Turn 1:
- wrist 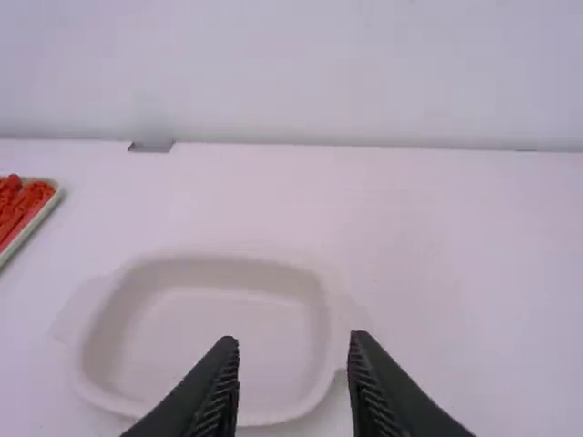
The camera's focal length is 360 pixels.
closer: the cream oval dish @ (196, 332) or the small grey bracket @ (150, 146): The cream oval dish
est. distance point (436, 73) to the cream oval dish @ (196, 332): 450 mm
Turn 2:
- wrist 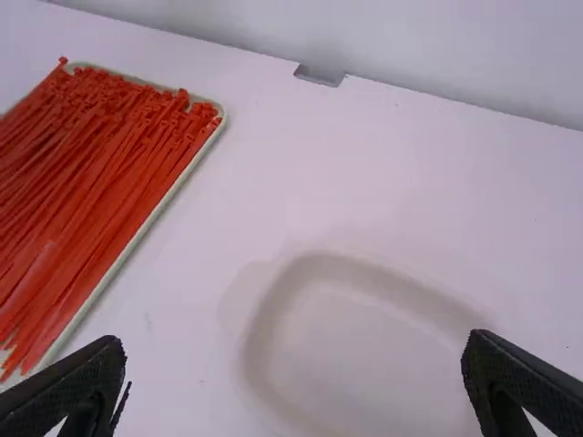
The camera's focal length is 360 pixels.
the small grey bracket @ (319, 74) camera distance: 477 mm
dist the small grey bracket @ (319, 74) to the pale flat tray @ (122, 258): 335 mm
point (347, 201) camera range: 367 mm
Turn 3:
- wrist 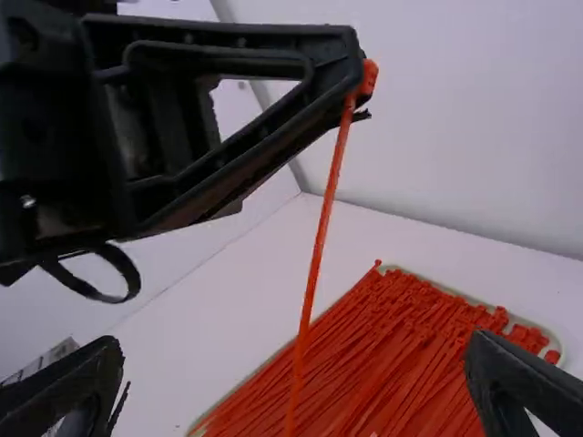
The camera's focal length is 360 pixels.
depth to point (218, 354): 548 mm
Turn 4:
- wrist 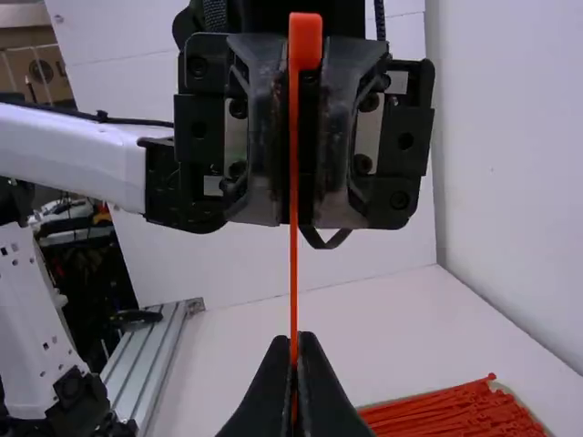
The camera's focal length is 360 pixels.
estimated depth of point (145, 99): 756 mm
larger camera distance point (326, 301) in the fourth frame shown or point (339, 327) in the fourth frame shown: Point (326, 301) in the fourth frame shown
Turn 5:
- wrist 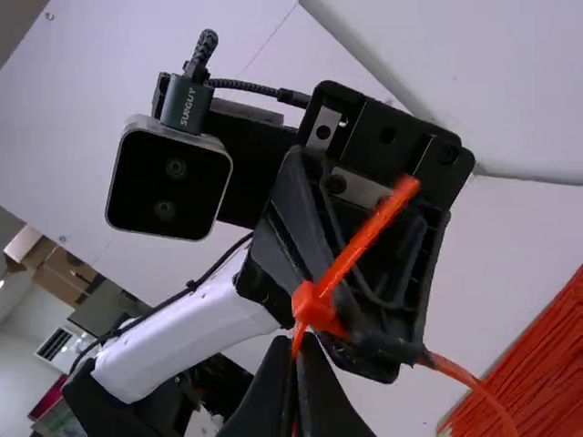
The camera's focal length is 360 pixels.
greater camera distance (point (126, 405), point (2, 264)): Point (2, 264)
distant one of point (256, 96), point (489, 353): Point (256, 96)
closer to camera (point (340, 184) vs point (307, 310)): Point (307, 310)
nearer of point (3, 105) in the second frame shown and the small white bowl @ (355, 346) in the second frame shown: The small white bowl @ (355, 346) in the second frame shown
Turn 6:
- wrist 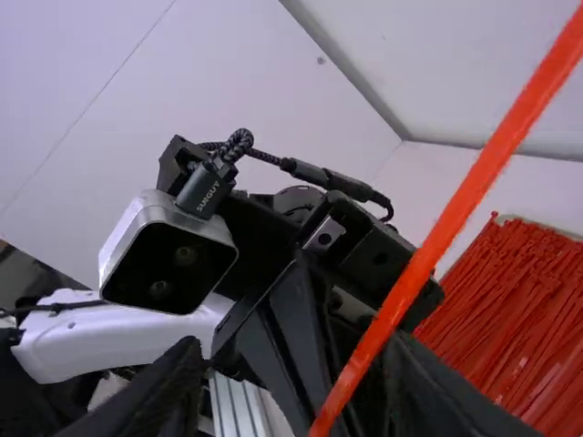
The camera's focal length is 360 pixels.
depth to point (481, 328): 475 mm
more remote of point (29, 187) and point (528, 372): Point (29, 187)
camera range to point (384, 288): 162 mm
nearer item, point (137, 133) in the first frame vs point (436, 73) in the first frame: Point (436, 73) in the first frame
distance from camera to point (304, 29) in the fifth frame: 790 mm
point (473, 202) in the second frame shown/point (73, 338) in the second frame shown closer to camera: Point (73, 338) in the second frame shown
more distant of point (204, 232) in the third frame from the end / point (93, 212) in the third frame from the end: Point (93, 212) in the third frame from the end
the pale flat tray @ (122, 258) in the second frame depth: 332 mm
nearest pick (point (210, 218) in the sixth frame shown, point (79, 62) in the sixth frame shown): Point (210, 218) in the sixth frame shown
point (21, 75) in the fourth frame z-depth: 2326 mm
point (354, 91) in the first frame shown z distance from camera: 510 mm
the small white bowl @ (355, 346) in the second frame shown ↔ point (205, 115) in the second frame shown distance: 306 mm
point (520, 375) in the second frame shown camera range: 72 mm
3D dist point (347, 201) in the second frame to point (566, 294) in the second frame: 210 mm
